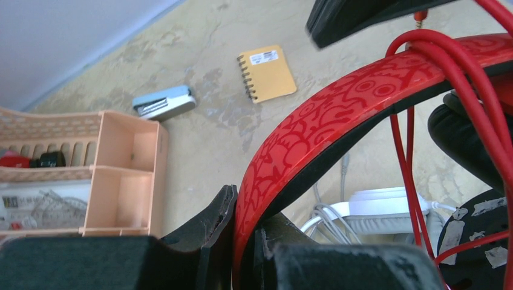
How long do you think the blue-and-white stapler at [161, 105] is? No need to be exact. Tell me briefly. Looks like 10 centimeters.
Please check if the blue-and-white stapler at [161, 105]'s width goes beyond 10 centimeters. No
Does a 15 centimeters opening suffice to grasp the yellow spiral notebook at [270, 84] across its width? Yes
